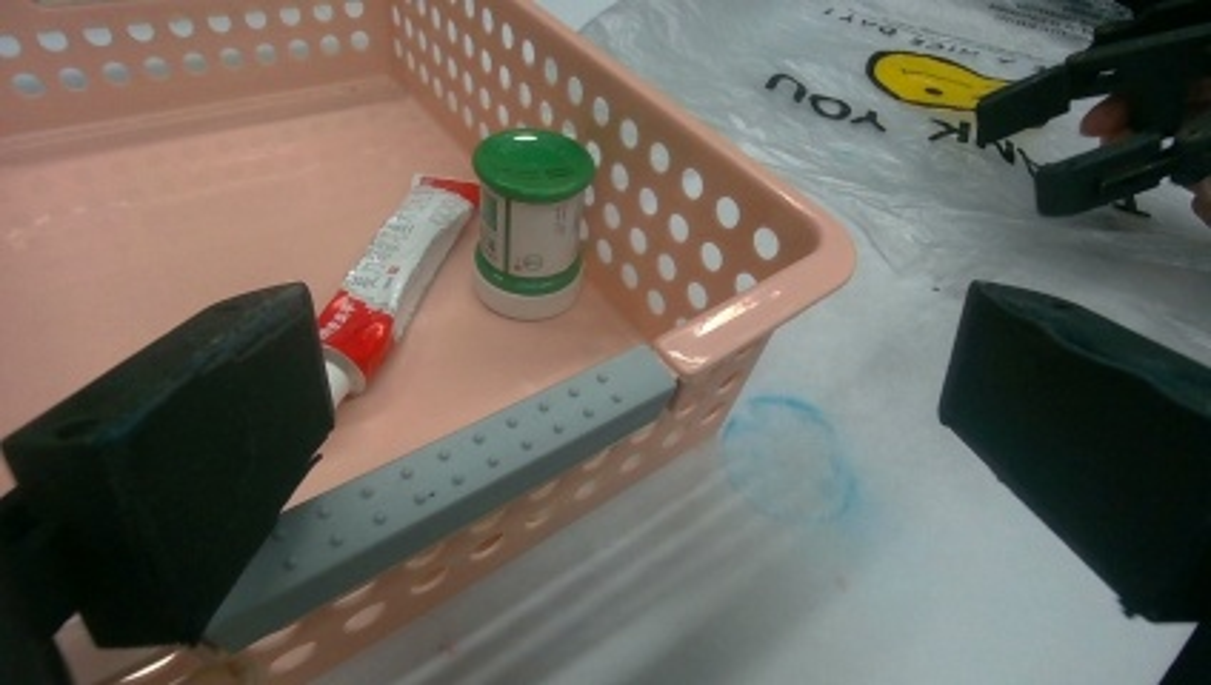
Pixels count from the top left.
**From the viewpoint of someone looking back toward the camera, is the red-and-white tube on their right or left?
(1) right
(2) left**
1

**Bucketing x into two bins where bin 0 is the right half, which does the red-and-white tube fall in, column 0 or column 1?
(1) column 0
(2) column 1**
2

